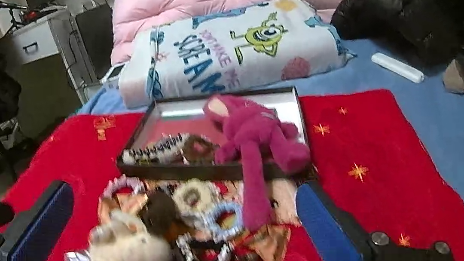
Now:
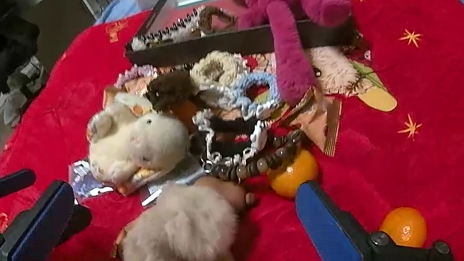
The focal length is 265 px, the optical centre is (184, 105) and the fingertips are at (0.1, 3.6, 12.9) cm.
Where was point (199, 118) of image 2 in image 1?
[181, 242]
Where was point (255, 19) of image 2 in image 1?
[230, 153]
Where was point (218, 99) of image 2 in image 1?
[194, 221]
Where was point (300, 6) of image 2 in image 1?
[269, 150]
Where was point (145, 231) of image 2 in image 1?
out of view
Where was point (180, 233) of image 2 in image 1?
out of view
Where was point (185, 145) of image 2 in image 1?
[169, 259]
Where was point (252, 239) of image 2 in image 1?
out of view
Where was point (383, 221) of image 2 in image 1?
out of view
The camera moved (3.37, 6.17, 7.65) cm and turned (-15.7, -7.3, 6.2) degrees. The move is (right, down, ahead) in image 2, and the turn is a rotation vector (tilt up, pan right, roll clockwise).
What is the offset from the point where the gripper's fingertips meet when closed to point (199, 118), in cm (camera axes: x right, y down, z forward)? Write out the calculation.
Same point in image 1: (181, 242)
Lens distortion: too large to triangulate
Depth ≈ 21.3 cm
Right of the camera = (x − centre x) × depth ÷ focal length = (199 − 184) × 21.3 ÷ 265 = 1.2 cm
Down from the camera = (y − centre y) × depth ÷ focal length = (118 − 105) × 21.3 ÷ 265 = 1.0 cm
Offset = (right, down, depth) − fingertips = (1.2, 1.0, 21.3) − (0.1, 3.6, 12.9) = (1.1, -2.6, 8.4) cm
Between the fingers? no
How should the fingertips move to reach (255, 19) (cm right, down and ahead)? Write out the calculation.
Same point in image 1: (230, 153)
Lens distortion: too large to triangulate
Depth ≈ 32.1 cm
Right of the camera ≈ 9.1 cm
Down from the camera ≈ -11.0 cm
Offset = (right, down, depth) − fingertips = (9.1, -11.0, 32.1) − (0.1, 3.6, 12.9) = (9.0, -14.6, 19.2) cm
Between the fingers? no
